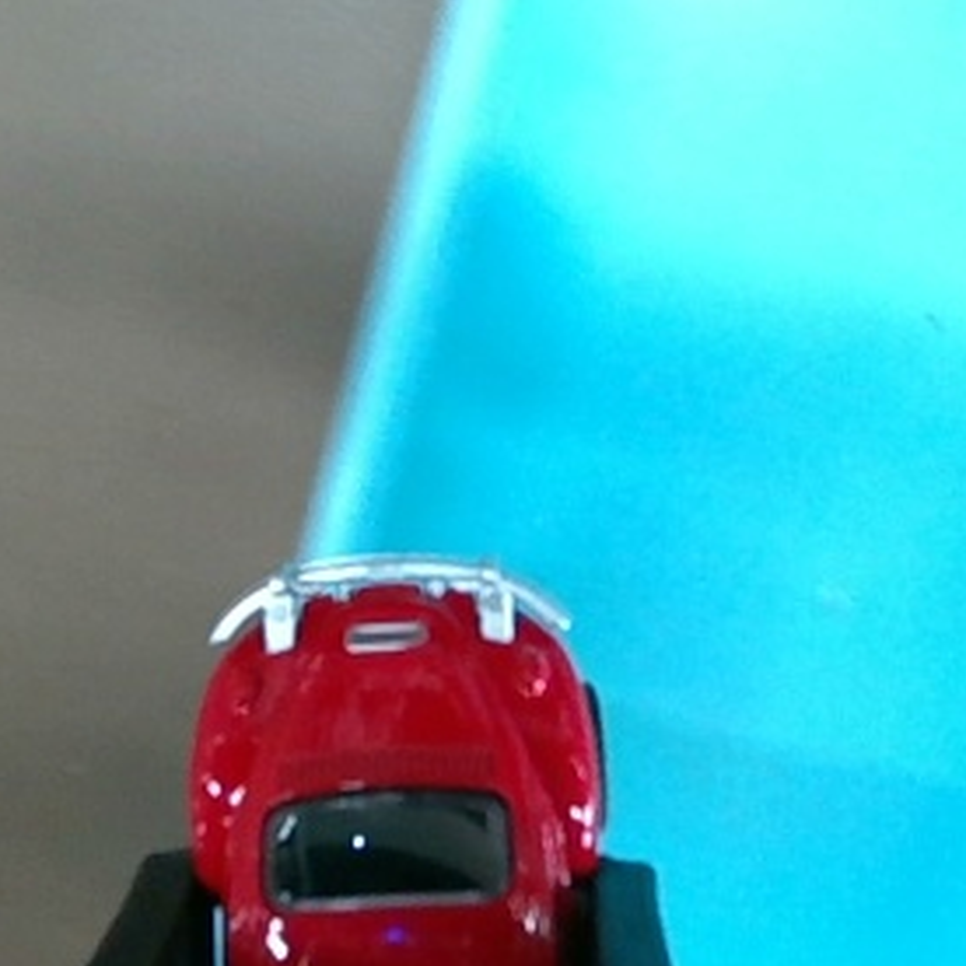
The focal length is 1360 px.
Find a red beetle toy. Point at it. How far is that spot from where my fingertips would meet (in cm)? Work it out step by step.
Where the fingertips would meet: pixel (406, 939), depth ≈ 16.4 cm
Red beetle toy: pixel (397, 936), depth ≈ 12.2 cm
Ahead = object depth - fingertip depth = 12.2 - 16.4 = -4.2 cm
Right of the fingertips ≈ 0.2 cm
Down from the fingertips ≈ -1.6 cm
Straight-line distance = sqrt(ahead^2 + right^2 + down^2) = sqrt((-4.2)^2 + 0.2^2 + (-1.6)^2) = 4.5 cm
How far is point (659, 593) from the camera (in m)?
0.304
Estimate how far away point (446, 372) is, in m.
0.294
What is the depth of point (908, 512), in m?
0.299
